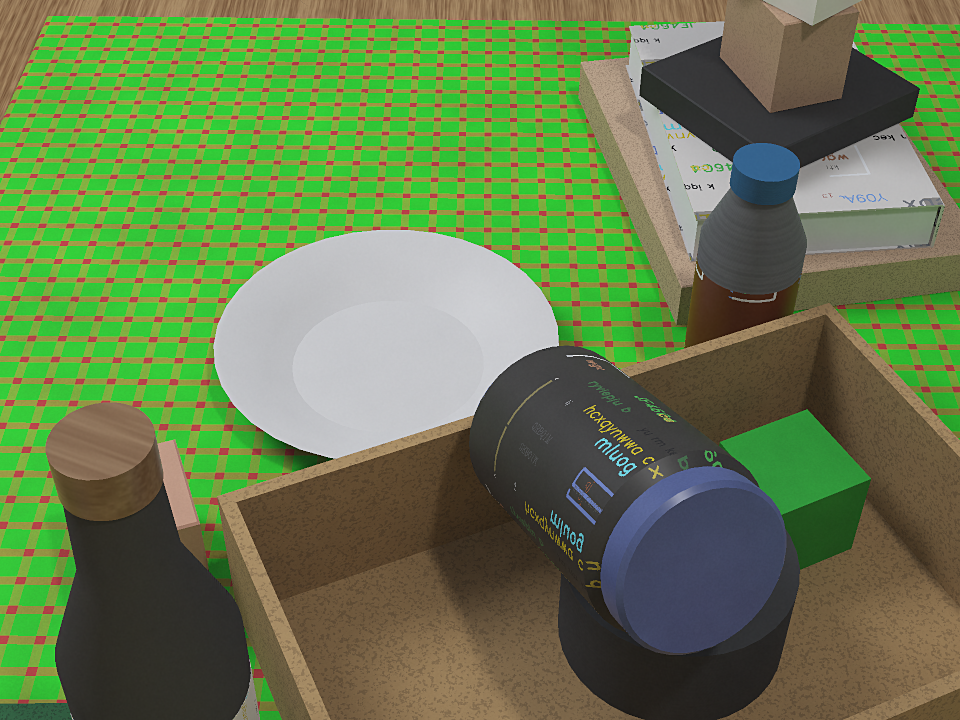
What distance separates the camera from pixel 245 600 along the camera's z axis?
60.7 cm

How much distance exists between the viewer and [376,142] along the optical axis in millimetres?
912

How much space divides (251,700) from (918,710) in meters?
0.240

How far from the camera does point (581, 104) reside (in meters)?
0.943

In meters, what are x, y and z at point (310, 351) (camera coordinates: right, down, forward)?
(-0.089, -0.004, 0.765)

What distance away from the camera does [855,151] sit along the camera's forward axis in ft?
2.655

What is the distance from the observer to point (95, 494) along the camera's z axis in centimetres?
39.8

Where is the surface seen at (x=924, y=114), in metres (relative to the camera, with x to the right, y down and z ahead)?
(0.287, -0.159, 0.939)

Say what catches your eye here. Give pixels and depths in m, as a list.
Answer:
- bottle [749, 248]: 0.665 m
- block [806, 482]: 0.637 m

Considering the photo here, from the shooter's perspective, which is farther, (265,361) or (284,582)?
(265,361)

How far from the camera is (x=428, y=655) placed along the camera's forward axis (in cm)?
62.7

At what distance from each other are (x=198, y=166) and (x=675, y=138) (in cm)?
29.2

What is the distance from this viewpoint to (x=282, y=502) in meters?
0.607

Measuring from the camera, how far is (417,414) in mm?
732

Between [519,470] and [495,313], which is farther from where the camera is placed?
[495,313]

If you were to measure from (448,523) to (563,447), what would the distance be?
0.139 m

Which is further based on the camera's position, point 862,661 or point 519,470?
point 862,661

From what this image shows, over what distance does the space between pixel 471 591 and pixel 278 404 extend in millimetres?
147
